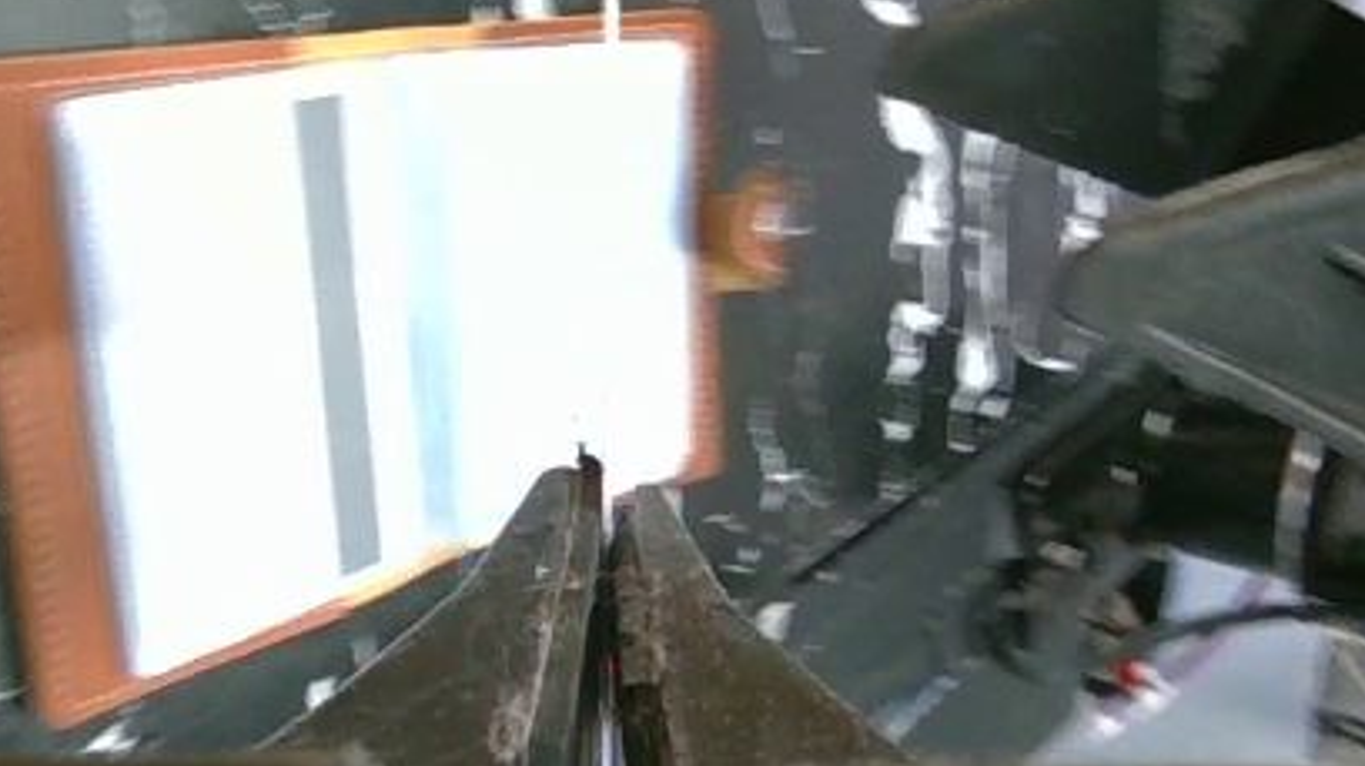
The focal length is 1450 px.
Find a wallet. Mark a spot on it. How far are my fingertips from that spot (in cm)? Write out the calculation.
Where the fingertips would meet: pixel (600, 484), depth ~ 14.9 cm
Wallet: pixel (359, 255), depth ~ 25.4 cm
Forward = object depth - fingertip depth = 25.4 - 14.9 = 10.5 cm
Right of the fingertips ~ -4.4 cm
Down from the fingertips ~ -2.7 cm
Total distance = sqrt(forward**2 + right**2 + down**2) = sqrt(10.5**2 + (-4.4)**2 + (-2.7)**2) = 11.7 cm
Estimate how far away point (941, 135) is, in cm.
41.1
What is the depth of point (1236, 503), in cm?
49.3
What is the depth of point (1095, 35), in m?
0.269
